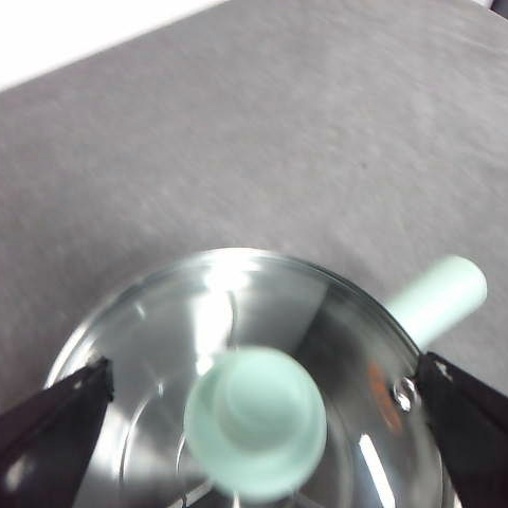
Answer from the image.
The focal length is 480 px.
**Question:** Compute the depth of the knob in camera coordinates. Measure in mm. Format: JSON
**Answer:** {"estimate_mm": 146}

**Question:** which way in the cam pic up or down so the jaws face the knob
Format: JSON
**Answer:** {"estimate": "down"}

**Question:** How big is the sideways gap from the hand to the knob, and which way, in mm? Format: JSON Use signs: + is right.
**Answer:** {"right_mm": -4}

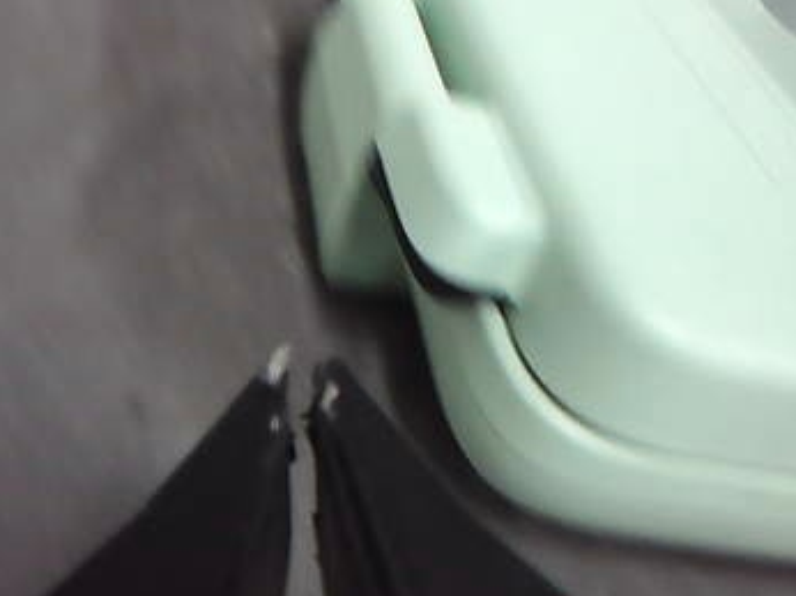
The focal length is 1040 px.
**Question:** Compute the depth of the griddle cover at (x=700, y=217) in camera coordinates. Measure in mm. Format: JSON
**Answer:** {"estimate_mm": 246}

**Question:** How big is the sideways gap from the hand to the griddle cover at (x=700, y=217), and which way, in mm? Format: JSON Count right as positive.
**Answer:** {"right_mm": 92}

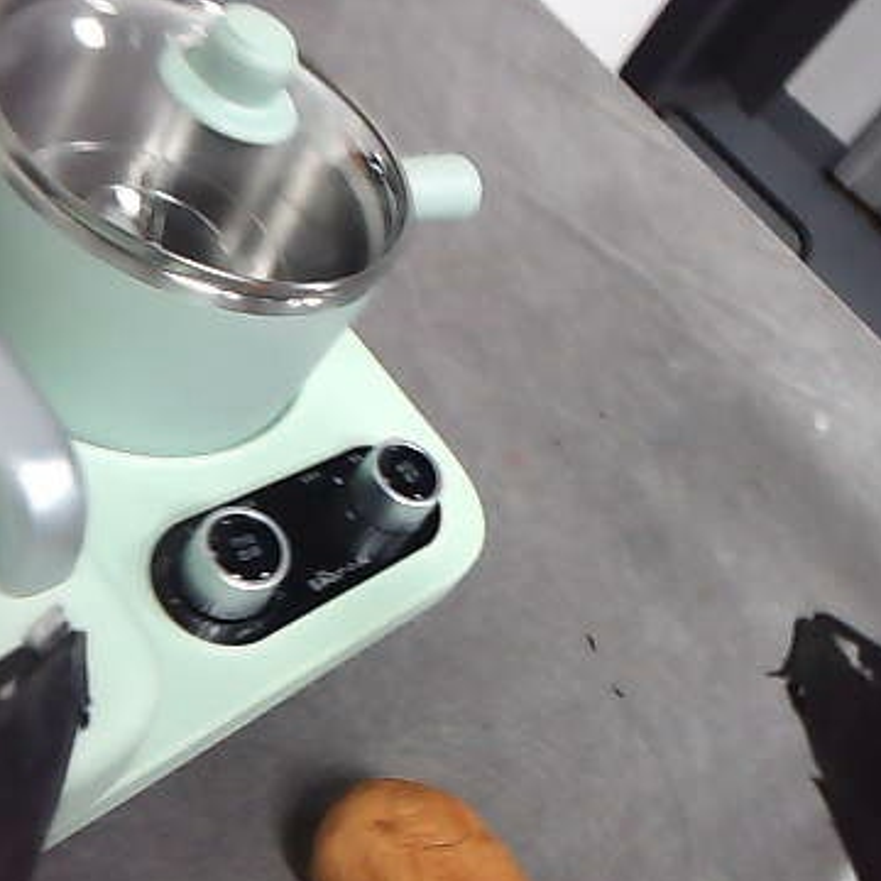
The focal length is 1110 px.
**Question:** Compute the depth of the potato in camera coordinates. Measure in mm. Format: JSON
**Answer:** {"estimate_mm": 372}

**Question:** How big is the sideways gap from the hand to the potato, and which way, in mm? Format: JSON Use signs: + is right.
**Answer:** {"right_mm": -5}

